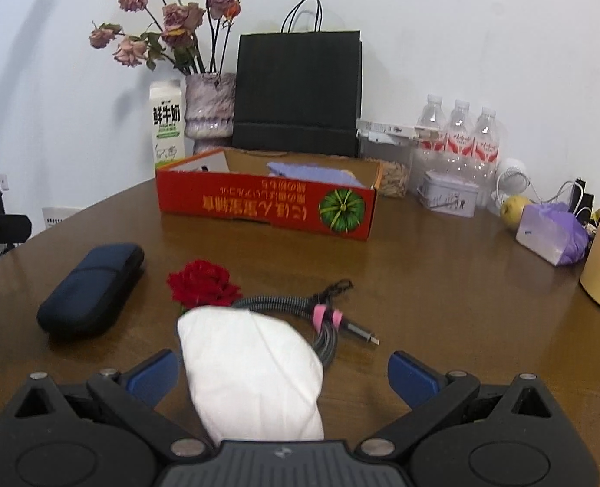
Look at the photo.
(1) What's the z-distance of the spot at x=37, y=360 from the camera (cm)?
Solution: approx. 18.1 cm
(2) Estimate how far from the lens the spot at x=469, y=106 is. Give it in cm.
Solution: approx. 57.4 cm
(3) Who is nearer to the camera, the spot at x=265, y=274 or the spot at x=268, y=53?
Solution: the spot at x=265, y=274
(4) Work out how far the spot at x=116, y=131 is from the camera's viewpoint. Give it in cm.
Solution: approx. 83.4 cm
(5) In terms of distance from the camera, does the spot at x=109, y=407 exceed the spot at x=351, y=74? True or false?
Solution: false
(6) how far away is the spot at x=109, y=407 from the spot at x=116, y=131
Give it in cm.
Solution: approx. 100.8 cm
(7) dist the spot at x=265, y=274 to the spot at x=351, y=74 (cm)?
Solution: approx. 42.6 cm
